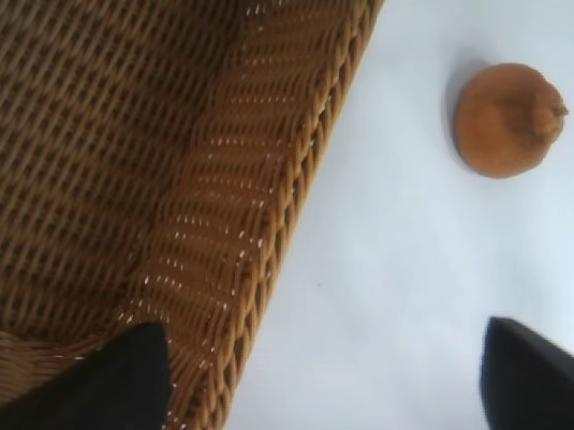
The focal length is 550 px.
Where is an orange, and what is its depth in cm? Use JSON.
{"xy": [506, 118], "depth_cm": 41.9}
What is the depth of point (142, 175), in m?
0.288
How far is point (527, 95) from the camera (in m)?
0.417
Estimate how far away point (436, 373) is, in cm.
45.2
